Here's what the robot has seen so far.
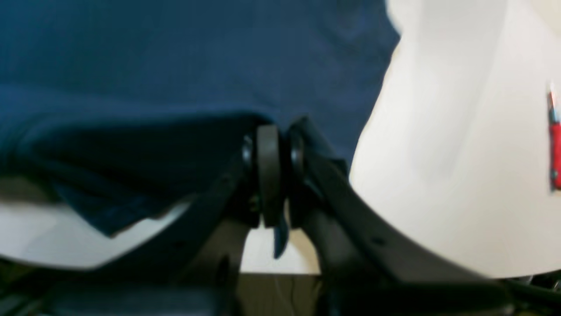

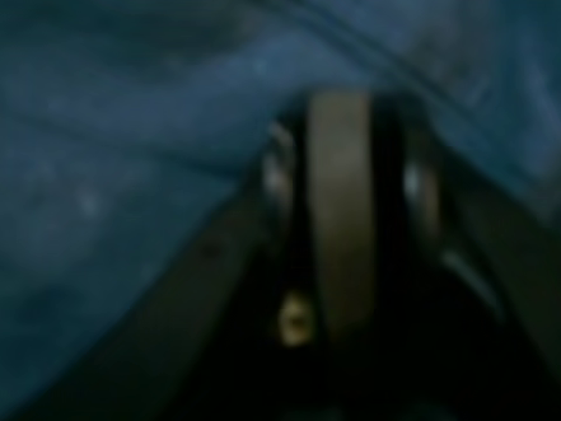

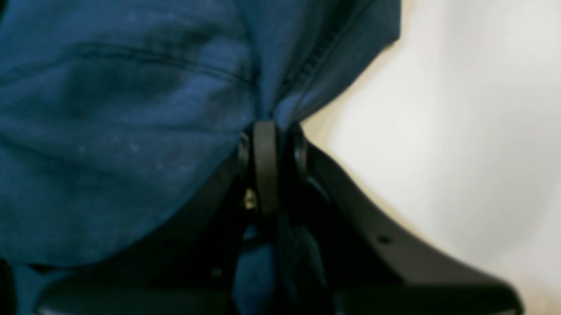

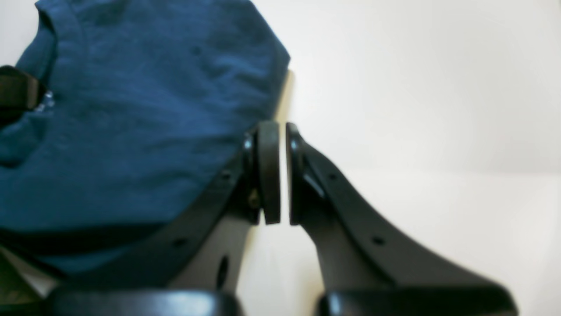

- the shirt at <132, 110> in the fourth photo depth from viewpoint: 184 millimetres
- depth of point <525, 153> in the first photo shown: 276 millimetres
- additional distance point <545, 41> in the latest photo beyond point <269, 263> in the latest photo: 82 millimetres
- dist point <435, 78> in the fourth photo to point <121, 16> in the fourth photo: 288 millimetres
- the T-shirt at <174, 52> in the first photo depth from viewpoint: 165 millimetres
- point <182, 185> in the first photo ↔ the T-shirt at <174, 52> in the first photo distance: 91 millimetres
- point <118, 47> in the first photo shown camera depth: 156 millimetres
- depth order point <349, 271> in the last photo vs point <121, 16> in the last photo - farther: point <121, 16> in the last photo
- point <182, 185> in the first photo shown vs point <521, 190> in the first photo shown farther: point <521, 190> in the first photo shown
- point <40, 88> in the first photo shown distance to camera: 143 millimetres
